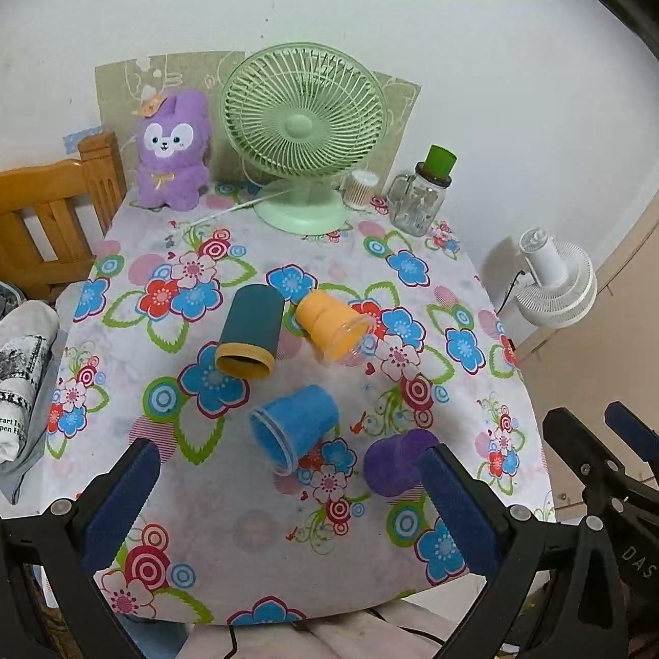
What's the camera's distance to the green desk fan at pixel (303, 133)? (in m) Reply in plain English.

The distance from the camera to the green desk fan at pixel (303, 133) is 0.318 m.

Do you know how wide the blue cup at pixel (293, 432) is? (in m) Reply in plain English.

In reality, the blue cup at pixel (293, 432) is 0.058 m wide.

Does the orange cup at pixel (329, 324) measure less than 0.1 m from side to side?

yes

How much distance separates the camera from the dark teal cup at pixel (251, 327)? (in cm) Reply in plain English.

The dark teal cup at pixel (251, 327) appears at a camera distance of 34.3 cm.

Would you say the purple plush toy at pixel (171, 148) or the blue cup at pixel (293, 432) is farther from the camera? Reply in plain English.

Comparing how far the purple plush toy at pixel (171, 148) and the blue cup at pixel (293, 432) are from the camera, the farther is the purple plush toy.

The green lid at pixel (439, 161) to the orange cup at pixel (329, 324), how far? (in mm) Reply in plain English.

Straight-line distance, the green lid at pixel (439, 161) to the orange cup at pixel (329, 324): 383 mm.

